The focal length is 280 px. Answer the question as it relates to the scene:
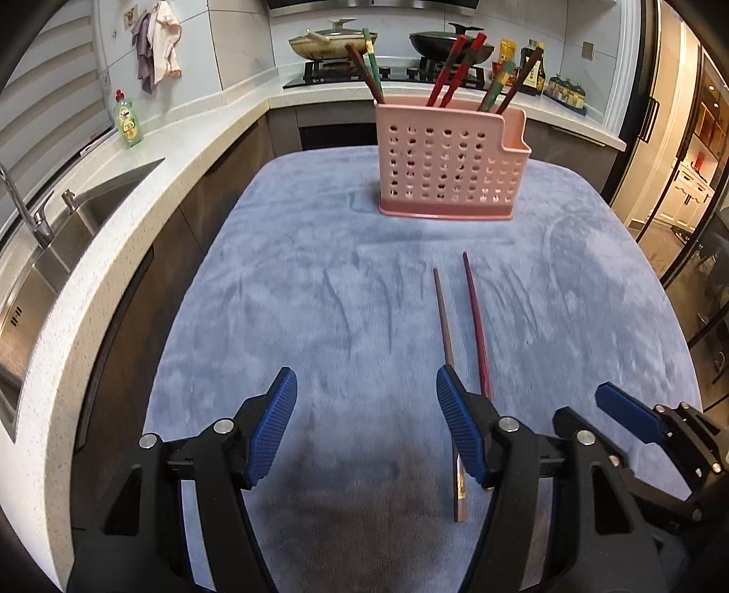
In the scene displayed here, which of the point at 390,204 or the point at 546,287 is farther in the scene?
the point at 390,204

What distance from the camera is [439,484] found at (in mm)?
167

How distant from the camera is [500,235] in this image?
0.320 meters

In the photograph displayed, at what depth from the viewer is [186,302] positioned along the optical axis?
0.281 meters

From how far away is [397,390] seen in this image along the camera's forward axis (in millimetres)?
216

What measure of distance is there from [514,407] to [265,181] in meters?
0.476

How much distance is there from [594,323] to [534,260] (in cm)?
10.7

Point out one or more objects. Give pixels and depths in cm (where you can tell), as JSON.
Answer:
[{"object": "green soap bottle", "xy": [127, 119]}, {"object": "pink perforated utensil holder", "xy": [444, 166], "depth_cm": 28.6}, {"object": "blue cloth", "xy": [283, 283], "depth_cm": 28.9}, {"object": "sink", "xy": [77, 214]}]

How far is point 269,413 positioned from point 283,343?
16.6 cm

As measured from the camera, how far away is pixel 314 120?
730mm

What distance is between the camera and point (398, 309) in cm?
26.3

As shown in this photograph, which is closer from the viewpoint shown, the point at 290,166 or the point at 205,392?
the point at 205,392

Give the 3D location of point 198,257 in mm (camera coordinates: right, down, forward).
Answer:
(-312, -72, 457)

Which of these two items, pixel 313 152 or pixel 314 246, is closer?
pixel 314 246

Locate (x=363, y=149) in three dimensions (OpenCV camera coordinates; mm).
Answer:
(-3, -278, 482)

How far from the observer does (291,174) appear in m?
0.438

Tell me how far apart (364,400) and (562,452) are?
0.549 feet

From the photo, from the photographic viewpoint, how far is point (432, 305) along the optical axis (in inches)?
10.35
